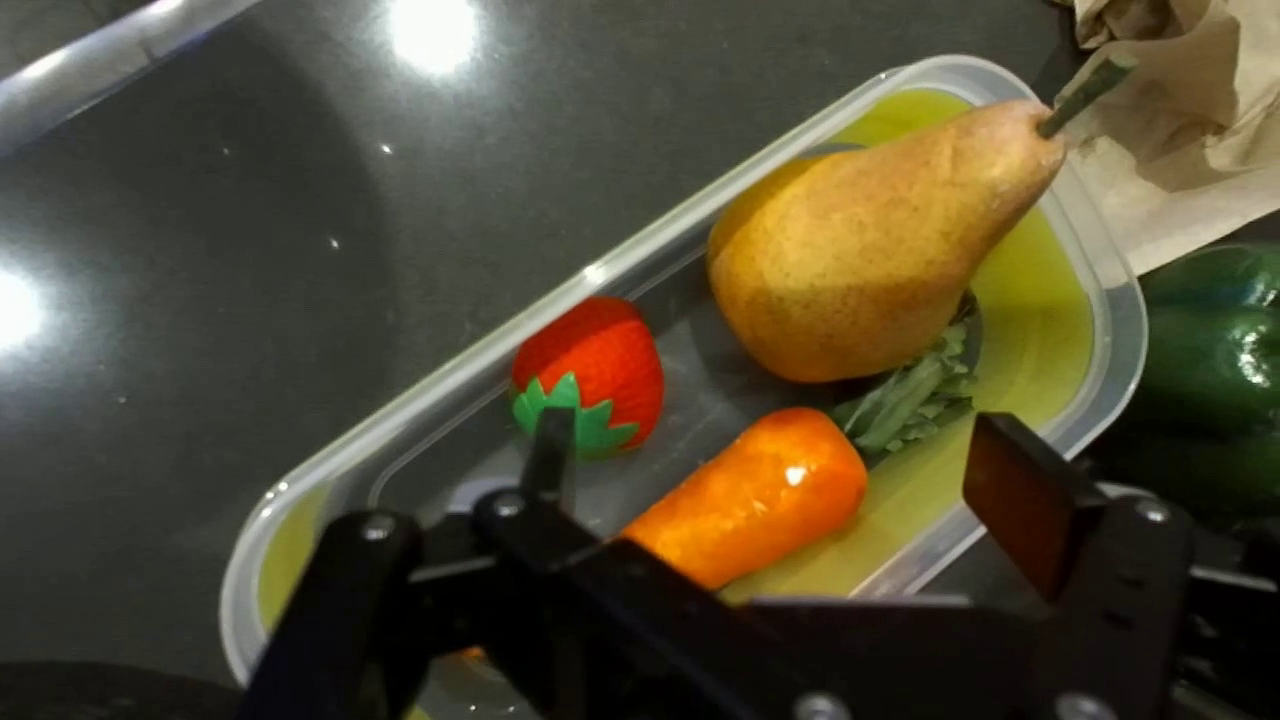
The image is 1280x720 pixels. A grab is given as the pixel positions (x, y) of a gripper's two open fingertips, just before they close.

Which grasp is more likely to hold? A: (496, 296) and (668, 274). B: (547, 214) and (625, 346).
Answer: B

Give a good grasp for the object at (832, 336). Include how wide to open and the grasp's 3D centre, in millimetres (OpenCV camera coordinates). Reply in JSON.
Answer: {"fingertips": [[559, 237], [616, 325]], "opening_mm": 29, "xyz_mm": [-15, -22, 204]}

